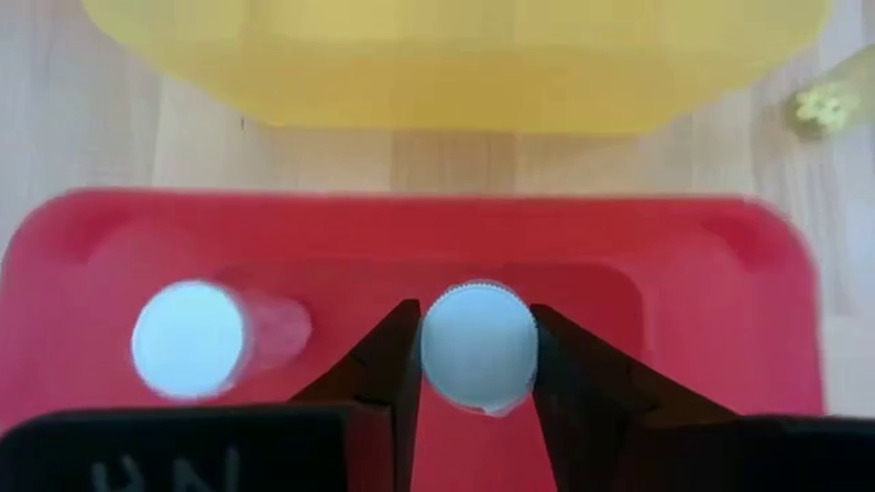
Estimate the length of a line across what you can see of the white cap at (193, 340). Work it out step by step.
Physical size ~ 2.7 cm
Edge pixels: (131, 340), (245, 340)
Size in the image = 245 - 131 = 114 px
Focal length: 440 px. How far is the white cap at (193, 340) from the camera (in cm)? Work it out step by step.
Depth = focal length * physical size / size in the image = 440 * 2.7 / 114 = 10.4 cm
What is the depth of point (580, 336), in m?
0.082
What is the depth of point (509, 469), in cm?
15.8
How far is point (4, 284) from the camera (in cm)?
10.1
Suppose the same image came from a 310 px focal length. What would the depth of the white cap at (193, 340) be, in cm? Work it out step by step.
Depth = focal length * physical size / size in the image = 310 * 2.7 / 114 = 7.3 cm
